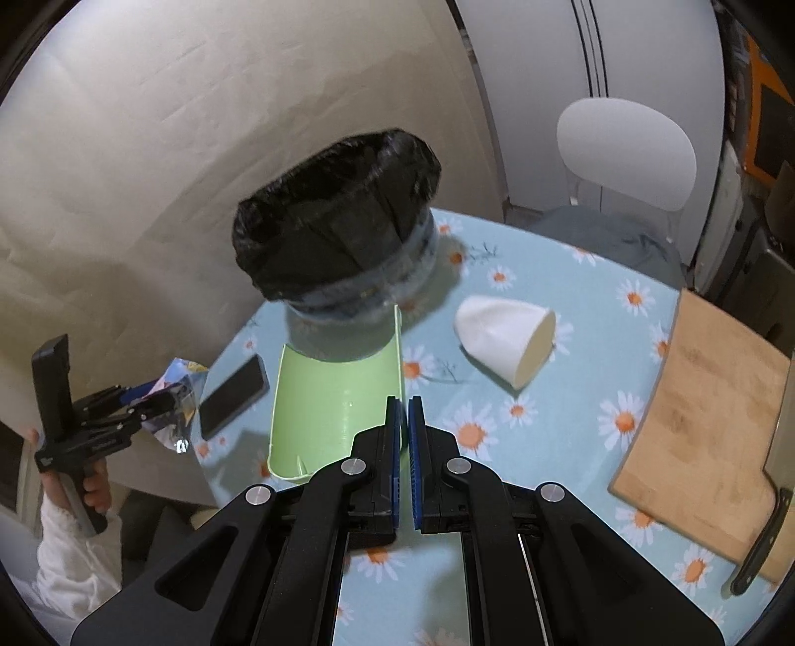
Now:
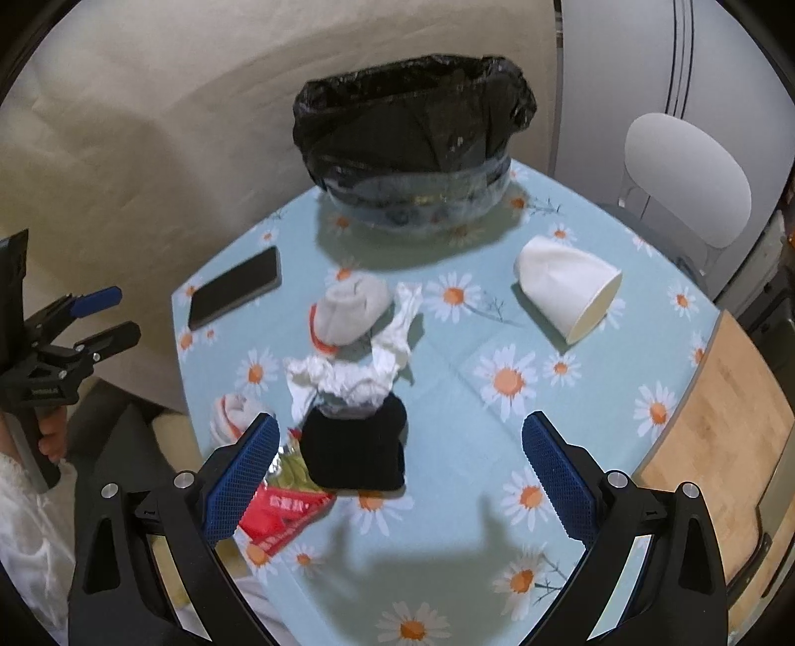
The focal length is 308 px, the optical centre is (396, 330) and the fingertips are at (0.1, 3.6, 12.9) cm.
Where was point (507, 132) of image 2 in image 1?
[414, 210]
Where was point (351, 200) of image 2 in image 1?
[304, 309]
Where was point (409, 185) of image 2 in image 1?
[349, 284]
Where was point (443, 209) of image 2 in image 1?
[384, 296]
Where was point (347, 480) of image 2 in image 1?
[349, 543]
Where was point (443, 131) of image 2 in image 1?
[354, 237]
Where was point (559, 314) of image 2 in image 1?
[500, 366]
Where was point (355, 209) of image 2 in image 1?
[311, 314]
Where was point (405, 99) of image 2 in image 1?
[310, 223]
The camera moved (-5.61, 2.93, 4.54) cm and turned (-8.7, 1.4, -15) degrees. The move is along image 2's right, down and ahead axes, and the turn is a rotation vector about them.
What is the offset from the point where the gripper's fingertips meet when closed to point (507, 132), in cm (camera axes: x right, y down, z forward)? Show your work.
Same point in image 1: (414, 210)
Lens distortion: too large to triangulate
Depth: about 22.7 cm
Right of the camera: about 10.3 cm
Down from the camera: about -18.3 cm
From the fingertips = (right, down, depth) - fingertips = (10.3, -18.3, 22.7) - (0.1, 3.6, 12.9) = (10.2, -21.9, 9.8) cm
Between the fingers? no
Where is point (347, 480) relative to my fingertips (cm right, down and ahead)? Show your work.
Same point in image 1: (349, 543)
Lens distortion: too large to triangulate
Depth: about 20.5 cm
Right of the camera: about -3.6 cm
Down from the camera: about 11.0 cm
From the fingertips = (right, down, depth) - fingertips = (-3.6, 11.0, 20.5) - (0.1, 3.6, 12.9) = (-3.7, 7.4, 7.6) cm
Between the fingers? no
